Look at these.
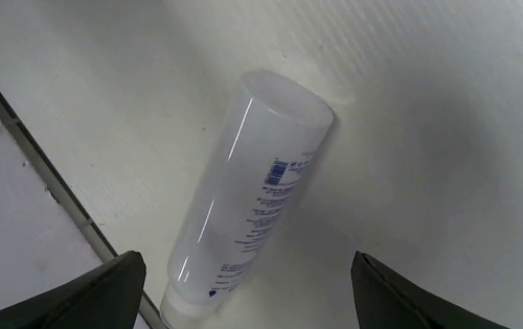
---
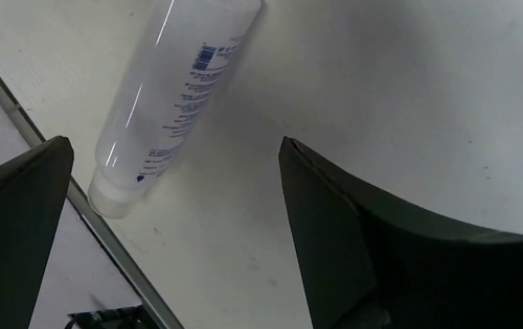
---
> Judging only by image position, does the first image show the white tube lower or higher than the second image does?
lower
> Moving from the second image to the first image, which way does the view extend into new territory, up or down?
up
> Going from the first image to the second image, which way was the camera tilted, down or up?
down
